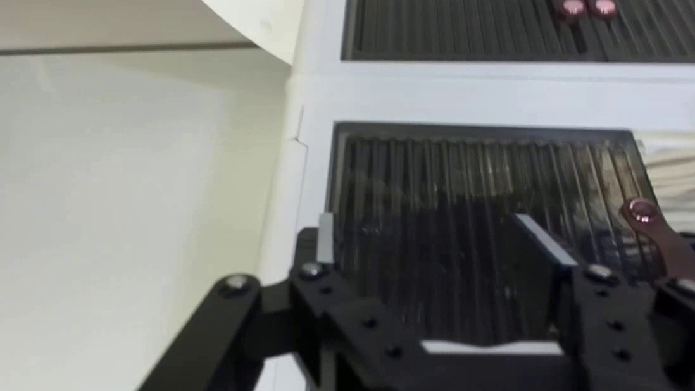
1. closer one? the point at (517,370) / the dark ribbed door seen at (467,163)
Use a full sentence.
Comparing how far the point at (517,370) and the dark ribbed door seen at (467,163) are from the camera, the nearer is the point at (517,370).
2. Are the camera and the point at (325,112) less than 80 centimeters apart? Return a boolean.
True
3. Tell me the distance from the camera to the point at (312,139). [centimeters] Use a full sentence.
The camera sees the point at (312,139) at a depth of 33.7 centimeters.
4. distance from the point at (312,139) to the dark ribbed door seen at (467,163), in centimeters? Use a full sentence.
The 3D distance between the point at (312,139) and the dark ribbed door seen at (467,163) comes to 11.1 centimeters.
